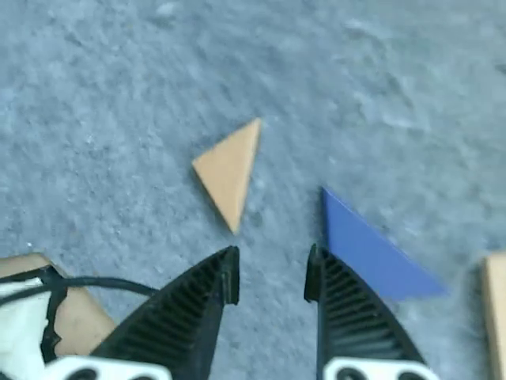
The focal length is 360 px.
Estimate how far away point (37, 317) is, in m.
0.166
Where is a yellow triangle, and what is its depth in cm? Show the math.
Position in the image: (224, 168)
Edges: (192, 163), (249, 176)
Size in pixels = √((249 - 192)² + (176 - 163)²) = 58 px
True size ≈ 2.5 cm
Distance from the camera = focal length · true size / size in pixels = 360 · 2.5 / 58 = 15.5 cm
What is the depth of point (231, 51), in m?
0.151
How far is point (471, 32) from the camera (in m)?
0.140
